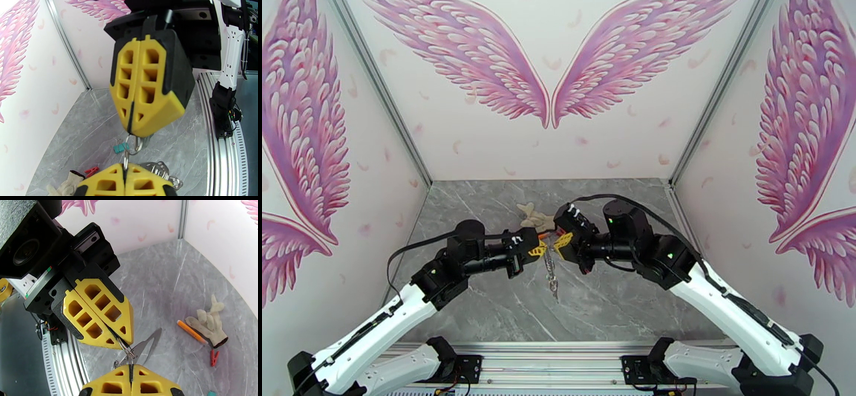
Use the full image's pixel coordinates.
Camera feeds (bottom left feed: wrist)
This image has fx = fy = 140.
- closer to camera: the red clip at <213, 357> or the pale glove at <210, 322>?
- The red clip.
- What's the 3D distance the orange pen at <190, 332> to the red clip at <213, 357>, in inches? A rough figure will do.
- Approximately 5 inches.
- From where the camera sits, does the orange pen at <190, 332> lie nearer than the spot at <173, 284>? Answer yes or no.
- Yes.
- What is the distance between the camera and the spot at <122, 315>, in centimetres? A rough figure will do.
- Approximately 11 centimetres.
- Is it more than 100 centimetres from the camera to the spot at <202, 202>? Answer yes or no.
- No.
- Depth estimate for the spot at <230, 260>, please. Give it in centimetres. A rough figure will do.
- Approximately 52 centimetres.
